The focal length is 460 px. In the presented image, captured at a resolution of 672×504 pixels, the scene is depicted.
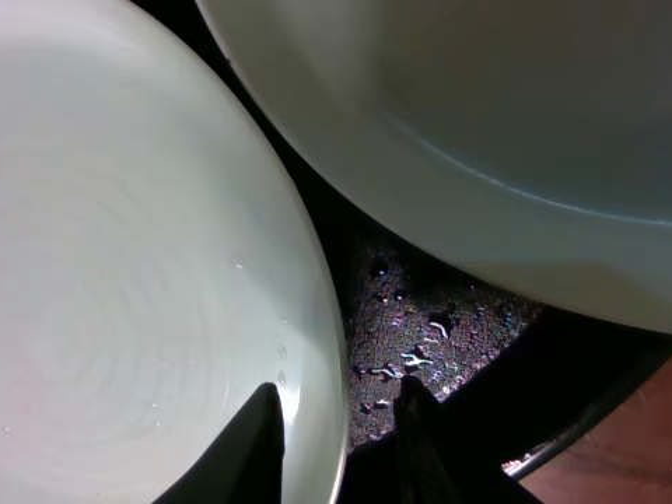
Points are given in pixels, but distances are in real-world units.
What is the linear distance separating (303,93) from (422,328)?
0.062 metres

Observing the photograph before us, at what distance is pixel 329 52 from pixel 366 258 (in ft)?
0.155

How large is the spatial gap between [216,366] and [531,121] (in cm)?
9.3

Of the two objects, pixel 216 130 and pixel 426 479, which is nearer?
pixel 426 479

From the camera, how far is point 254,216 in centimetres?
10.4

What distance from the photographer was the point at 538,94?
0.305 ft

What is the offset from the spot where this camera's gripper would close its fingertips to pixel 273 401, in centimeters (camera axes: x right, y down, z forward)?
(-1.0, -0.7, -1.0)

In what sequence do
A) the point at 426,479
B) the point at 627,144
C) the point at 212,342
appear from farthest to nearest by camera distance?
1. the point at 212,342
2. the point at 627,144
3. the point at 426,479

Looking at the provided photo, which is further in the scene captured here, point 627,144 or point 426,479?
point 627,144

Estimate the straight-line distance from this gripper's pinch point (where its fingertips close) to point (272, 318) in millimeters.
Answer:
27

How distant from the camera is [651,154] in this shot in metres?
0.091

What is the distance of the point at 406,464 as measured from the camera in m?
0.086

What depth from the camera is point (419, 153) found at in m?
0.098

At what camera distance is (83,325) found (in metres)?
0.124

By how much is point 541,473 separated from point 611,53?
0.108 meters

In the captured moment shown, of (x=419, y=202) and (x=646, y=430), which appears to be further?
(x=646, y=430)

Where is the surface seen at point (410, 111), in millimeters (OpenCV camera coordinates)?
(16, -30, 98)

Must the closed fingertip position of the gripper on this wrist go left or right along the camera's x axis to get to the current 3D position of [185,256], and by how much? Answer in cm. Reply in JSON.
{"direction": "left", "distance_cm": 3.5}

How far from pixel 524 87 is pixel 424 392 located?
0.064 m

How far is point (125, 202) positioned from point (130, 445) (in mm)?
71

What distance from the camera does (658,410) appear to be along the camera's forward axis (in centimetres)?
11.4

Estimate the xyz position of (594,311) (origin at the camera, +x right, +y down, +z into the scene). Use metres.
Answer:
(0.047, 0.011, 0.083)

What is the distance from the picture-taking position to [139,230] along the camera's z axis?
112mm

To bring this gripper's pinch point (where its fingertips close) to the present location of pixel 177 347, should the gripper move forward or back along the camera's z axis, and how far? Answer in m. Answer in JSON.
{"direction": "forward", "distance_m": 0.022}

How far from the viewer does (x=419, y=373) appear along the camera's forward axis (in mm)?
117

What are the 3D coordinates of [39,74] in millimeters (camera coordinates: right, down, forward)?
(-72, -43, 107)

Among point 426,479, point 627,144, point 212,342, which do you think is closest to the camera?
point 426,479
